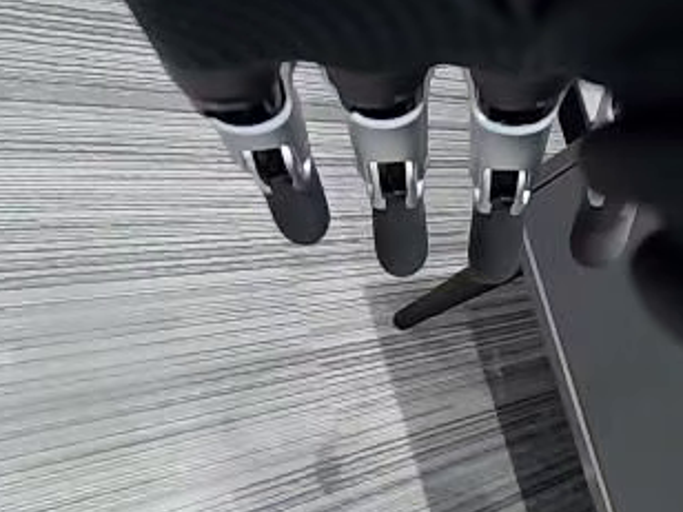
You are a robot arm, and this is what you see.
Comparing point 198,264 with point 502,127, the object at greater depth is point 198,264.
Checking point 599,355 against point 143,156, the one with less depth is point 599,355.
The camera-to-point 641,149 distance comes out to 67 mm.
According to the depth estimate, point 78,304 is 615 mm from the camera.
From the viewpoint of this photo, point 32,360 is 584 mm away.
